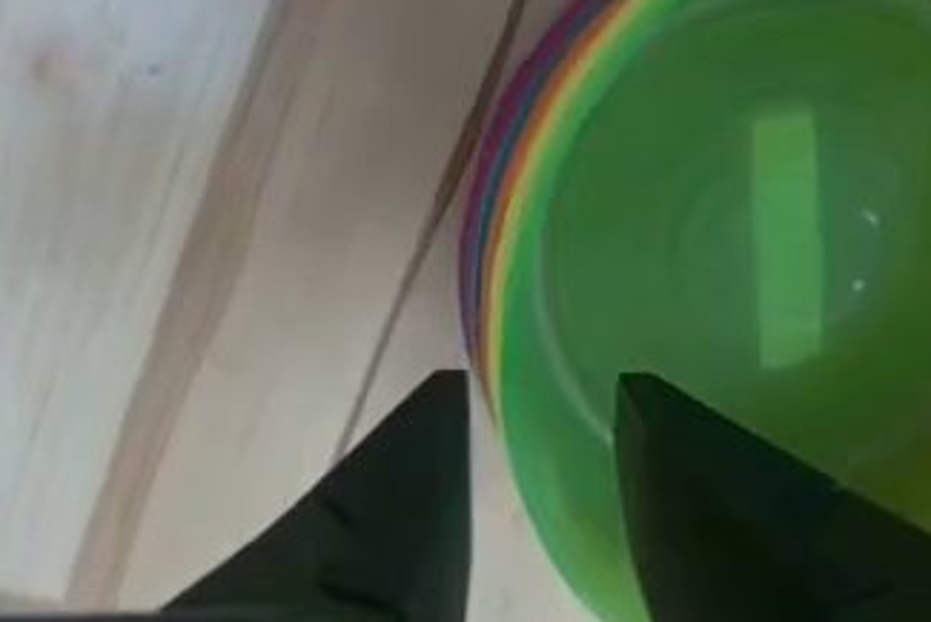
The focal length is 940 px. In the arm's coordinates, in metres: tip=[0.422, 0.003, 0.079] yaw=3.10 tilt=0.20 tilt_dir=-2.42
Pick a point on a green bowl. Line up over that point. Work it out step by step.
Green bowl: at (912, 227)
Spot straight below the gripper: (471, 255)
Gap right in the picture: about 0.078 m
Gap up in the picture: about 0.009 m
Picture right, in the arm's axes = (cos(yaw), sin(yaw)) = (cos(3.10), sin(3.10)) = (-0.999, 0.042)
Picture up, in the arm's axes = (-sin(yaw), cos(yaw)) = (-0.042, -0.999)
Move = gap right * picture right + gap up * picture up = 0.078 * (-0.999, 0.042) + 0.009 * (-0.042, -0.999) = (-0.078, -0.006) m
New position = tip + move = (0.422, 0.003) + (-0.078, -0.006) = (0.344, -0.003) m
Length of the move = sqrt((-0.078)^2 + (-0.006)^2) = 0.078 m
Lined up to begin with (within 0.02 m)? 0.078 >= 0.02, so no
